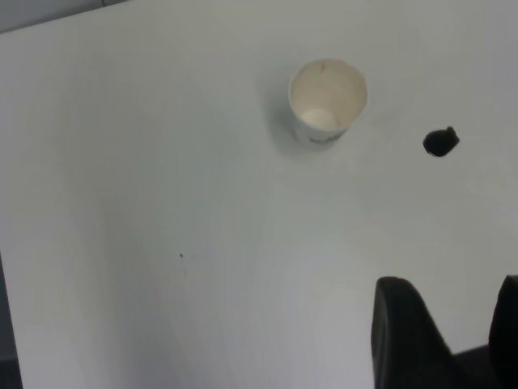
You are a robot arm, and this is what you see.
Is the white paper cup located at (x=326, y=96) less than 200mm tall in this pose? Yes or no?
Yes
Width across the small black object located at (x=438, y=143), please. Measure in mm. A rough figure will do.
Somewhere near 44mm.
